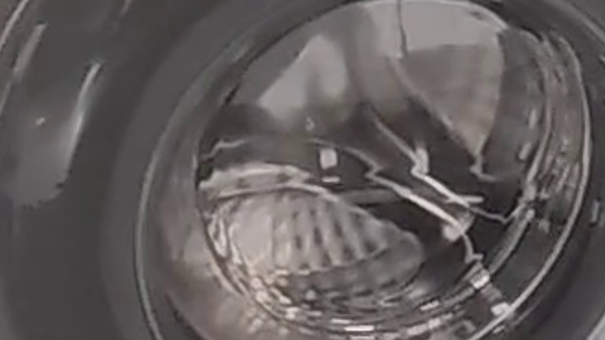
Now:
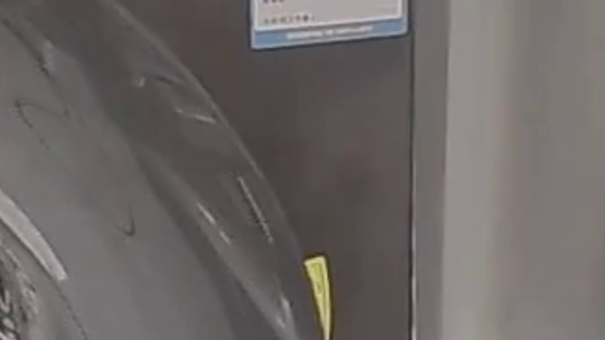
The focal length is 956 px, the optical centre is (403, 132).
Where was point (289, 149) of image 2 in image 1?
out of view
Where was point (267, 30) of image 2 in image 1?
out of view
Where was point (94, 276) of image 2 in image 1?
out of view
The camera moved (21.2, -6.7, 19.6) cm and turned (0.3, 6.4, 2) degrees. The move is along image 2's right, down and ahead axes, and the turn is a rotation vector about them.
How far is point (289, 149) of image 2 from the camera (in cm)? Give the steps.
In image 1: out of view, so can't triangulate
Depth ~ 38.5 cm
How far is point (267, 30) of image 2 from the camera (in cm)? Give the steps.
In image 1: out of view, so can't triangulate
Depth ~ 36.7 cm
